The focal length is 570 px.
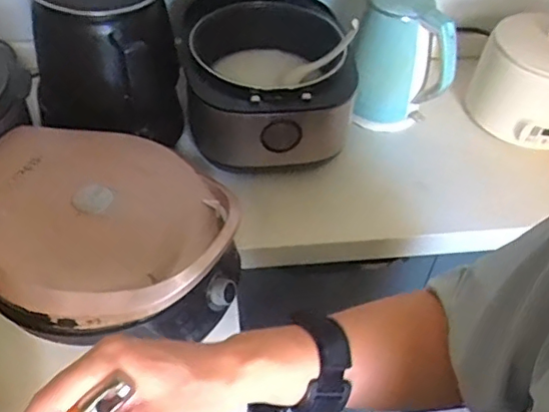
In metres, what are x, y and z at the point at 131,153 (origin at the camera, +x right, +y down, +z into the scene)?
(-0.183, -0.067, 0.733)

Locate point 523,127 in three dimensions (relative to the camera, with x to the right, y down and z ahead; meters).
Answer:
(0.407, -0.128, 0.925)

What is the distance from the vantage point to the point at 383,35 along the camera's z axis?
34.03 inches

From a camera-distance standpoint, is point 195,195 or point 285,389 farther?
point 195,195

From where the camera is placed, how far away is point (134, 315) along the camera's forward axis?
0.625 meters

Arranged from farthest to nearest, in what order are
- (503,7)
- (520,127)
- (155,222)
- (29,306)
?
(503,7), (520,127), (155,222), (29,306)

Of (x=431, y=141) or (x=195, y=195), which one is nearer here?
(x=195, y=195)

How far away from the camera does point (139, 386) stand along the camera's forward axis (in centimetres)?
33.9

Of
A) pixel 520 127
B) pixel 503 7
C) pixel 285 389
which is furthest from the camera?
pixel 503 7

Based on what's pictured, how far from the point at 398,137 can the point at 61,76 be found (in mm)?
548

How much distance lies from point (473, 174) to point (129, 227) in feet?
2.022

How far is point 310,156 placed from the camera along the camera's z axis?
0.848m

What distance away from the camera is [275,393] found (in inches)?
15.48

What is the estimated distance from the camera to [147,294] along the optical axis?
61.8cm

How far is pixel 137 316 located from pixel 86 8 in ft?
1.378

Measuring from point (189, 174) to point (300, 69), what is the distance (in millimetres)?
340

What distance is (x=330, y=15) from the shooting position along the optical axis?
3.076ft

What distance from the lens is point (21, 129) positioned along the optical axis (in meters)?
0.770

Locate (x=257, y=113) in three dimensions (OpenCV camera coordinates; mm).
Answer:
(-23, -127, 787)

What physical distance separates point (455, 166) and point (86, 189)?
617mm

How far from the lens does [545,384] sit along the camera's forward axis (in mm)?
275

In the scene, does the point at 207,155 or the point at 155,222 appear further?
the point at 207,155

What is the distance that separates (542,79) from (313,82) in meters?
0.353
